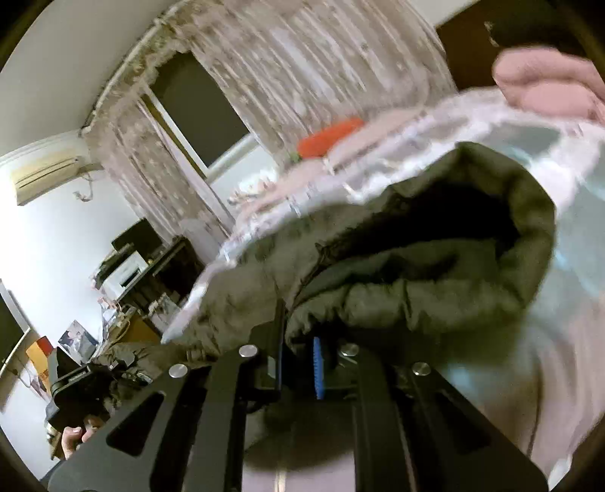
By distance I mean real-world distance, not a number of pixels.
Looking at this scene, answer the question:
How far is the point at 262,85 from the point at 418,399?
1792 millimetres

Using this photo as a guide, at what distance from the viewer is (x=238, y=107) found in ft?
4.739

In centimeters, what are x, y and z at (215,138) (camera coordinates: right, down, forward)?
(-69.1, -89.1, 169.1)

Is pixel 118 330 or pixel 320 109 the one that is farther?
pixel 320 109

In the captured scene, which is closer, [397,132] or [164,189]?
[397,132]

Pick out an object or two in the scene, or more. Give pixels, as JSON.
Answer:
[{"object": "olive padded jacket", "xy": [434, 287]}]

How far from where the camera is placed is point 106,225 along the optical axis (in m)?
1.681

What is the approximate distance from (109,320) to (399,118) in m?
2.283

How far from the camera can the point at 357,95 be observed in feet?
4.465

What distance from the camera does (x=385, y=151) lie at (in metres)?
0.912

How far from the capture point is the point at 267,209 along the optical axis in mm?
1404

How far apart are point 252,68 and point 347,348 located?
5.989 ft

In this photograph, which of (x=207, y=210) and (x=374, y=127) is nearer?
(x=374, y=127)

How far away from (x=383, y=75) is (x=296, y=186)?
1064 millimetres

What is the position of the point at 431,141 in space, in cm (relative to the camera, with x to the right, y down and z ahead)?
(46.7, -37.1, 67.1)

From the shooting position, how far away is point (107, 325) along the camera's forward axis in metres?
1.119

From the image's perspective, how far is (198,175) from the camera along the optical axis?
1.743 meters

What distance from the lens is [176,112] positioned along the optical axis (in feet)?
5.145
